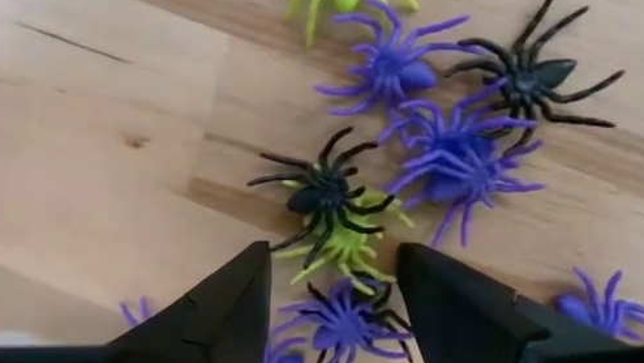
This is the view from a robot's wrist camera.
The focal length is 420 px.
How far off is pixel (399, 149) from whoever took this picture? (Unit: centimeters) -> 10
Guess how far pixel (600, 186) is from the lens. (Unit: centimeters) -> 10
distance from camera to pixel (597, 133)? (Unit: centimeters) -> 10
